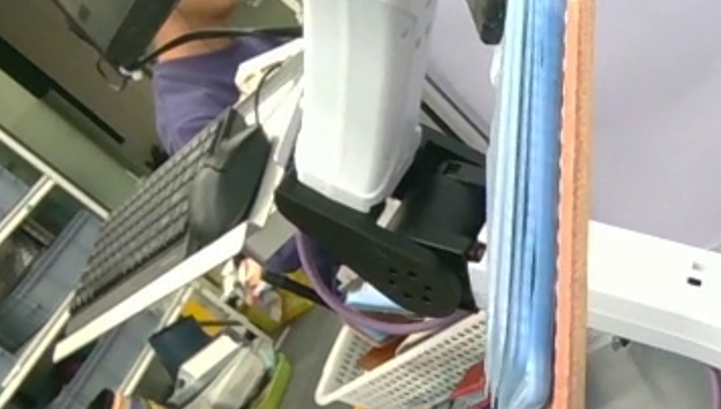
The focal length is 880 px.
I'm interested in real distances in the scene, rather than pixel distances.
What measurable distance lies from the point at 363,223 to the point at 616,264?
14.4cm

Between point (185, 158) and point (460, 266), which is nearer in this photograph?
point (460, 266)

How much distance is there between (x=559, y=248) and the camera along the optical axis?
0.362 feet

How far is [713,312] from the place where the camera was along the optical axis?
442 millimetres

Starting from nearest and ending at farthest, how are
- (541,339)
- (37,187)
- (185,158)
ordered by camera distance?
(541,339)
(185,158)
(37,187)

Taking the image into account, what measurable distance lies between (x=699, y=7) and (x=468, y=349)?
40.4 centimetres

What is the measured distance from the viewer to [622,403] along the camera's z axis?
0.742m

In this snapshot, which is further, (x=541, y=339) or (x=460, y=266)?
(x=460, y=266)

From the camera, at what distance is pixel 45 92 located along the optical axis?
4551 mm

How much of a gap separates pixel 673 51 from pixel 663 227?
184 mm

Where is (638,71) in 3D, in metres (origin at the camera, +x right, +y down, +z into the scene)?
(0.230, -0.111, 0.717)

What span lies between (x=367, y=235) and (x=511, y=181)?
387 mm

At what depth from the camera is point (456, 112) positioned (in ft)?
2.566

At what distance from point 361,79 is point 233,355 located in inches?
142.73

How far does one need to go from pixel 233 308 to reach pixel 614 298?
3973 millimetres

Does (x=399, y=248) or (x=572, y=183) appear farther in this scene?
(x=399, y=248)

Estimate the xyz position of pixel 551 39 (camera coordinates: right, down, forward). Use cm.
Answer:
(2.6, -2.2, 11.8)

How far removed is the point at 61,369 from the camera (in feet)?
12.935

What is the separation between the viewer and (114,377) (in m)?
4.016

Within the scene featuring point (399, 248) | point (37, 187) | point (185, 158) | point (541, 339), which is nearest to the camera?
point (541, 339)

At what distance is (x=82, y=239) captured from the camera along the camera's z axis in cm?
434.6

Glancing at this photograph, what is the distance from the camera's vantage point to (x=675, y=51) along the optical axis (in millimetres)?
697

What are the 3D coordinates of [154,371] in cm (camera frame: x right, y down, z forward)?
(-88.2, 74.2, 401.7)
